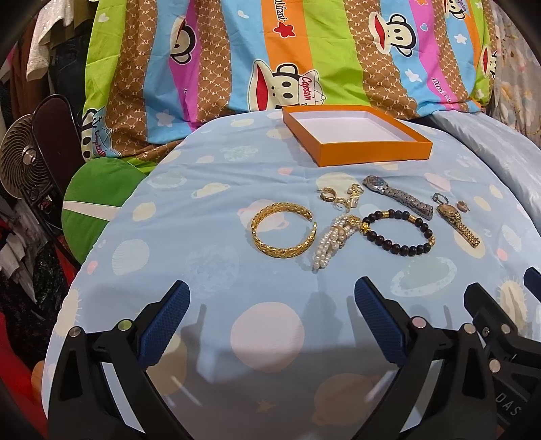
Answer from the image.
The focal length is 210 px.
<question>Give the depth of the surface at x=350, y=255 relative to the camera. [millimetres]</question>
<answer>Its depth is about 157 mm.</answer>
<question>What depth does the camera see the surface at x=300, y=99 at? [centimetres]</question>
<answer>The depth is 49.3 cm.</answer>
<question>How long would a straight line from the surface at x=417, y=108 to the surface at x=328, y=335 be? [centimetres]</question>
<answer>Just about 62.9 cm.</answer>
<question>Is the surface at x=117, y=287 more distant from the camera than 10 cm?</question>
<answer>yes</answer>
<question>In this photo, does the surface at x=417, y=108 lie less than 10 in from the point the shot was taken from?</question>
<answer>no</answer>
